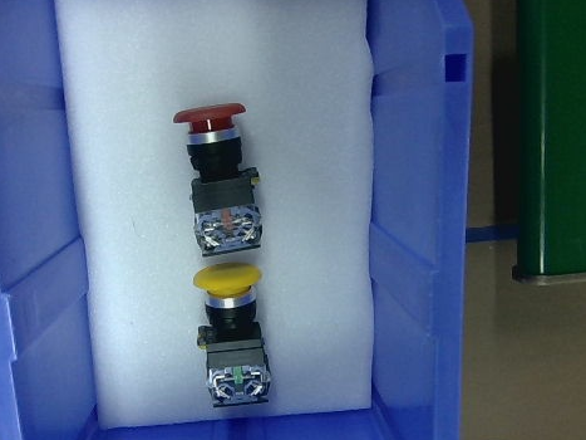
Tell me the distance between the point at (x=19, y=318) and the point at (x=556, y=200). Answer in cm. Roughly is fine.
27
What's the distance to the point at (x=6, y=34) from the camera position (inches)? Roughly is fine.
10
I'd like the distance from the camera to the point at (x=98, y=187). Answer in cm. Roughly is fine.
33
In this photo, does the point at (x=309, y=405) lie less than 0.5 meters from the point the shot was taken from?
Yes.
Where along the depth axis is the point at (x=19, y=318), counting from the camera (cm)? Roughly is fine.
24
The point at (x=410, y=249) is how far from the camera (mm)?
275
